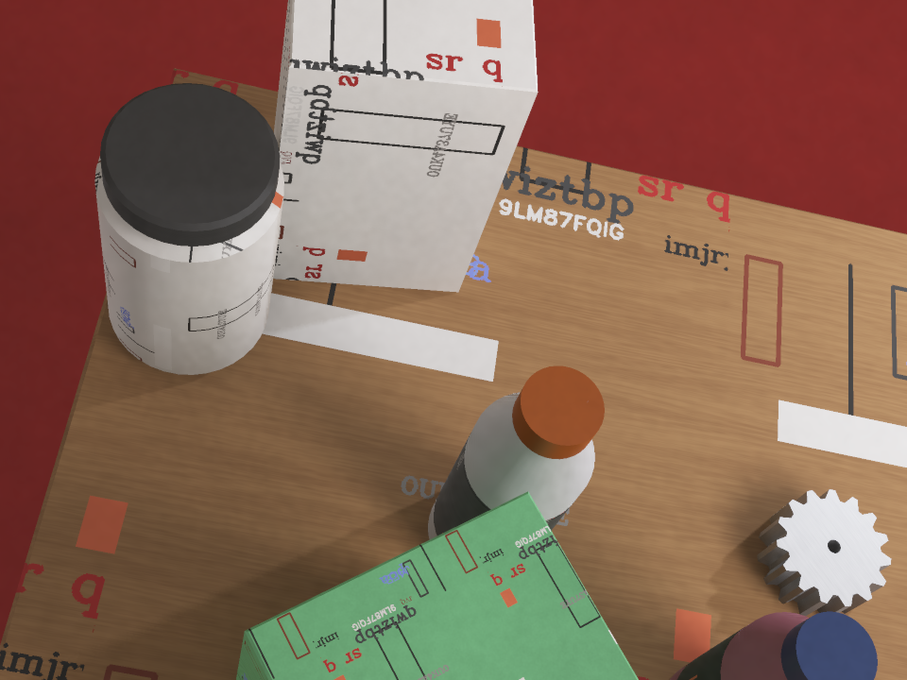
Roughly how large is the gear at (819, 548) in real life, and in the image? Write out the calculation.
Physical span ≈ 5.4 cm
Edge pixels: (791, 500), (854, 608)
Span in the image = sqrt((854 - 791)^2 + (608 - 500)^2) = 125 px
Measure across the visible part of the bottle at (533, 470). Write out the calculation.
Physical span ≈ 4.6 cm
Edge pixels: (468, 436), (579, 494)
Span in the image = sqrt((579 - 468)^2 + (494 - 436)^2) = 125 px
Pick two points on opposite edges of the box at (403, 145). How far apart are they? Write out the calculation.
Physical span ≈ 9.4 cm
Edge pixels: (278, 144), (516, 146)
Span in the image = sqrt((516 - 278)^2 + (146 - 144)^2) = 238 px
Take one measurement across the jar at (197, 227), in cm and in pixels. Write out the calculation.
Physical span ≈ 6.9 cm
Edge pixels: (101, 238), (280, 219)
Span in the image = sqrt((280 - 101)^2 + (238 - 219)^2) = 180 px
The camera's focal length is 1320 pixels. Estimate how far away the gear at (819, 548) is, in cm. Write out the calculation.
Distance = focal length * physical span / span in the image = 1320 * 5.4 / 125 = 57.0 cm
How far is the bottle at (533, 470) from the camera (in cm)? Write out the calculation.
Distance = focal length * physical span / span in the image = 1320 * 4.6 / 125 = 48.6 cm
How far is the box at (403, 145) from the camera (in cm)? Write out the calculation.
Distance = focal length * physical span / span in the image = 1320 * 9.4 / 238 = 52.1 cm
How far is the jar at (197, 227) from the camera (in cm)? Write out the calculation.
Distance = focal length * physical span / span in the image = 1320 * 6.9 / 180 = 50.6 cm
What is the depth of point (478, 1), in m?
0.501
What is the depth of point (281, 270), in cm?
60.6
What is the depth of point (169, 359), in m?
0.566
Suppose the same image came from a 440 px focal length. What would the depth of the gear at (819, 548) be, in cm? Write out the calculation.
Distance = focal length * physical span / span in the image = 440 * 5.4 / 125 = 19.0 cm
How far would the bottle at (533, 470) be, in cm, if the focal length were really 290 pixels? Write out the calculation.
Distance = focal length * physical span / span in the image = 290 * 4.6 / 125 = 10.7 cm
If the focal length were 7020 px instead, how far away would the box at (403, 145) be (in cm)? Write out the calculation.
Distance = focal length * physical span / span in the image = 7020 * 9.4 / 238 = 277.3 cm
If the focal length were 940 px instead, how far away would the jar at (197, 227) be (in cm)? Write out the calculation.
Distance = focal length * physical span / span in the image = 940 * 6.9 / 180 = 36.0 cm
